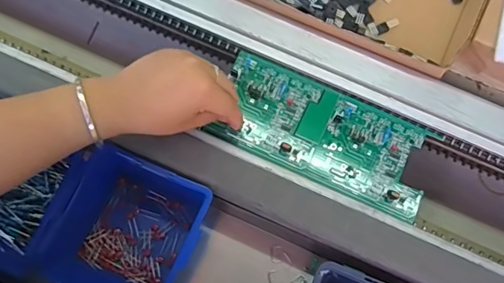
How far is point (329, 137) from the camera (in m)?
0.447
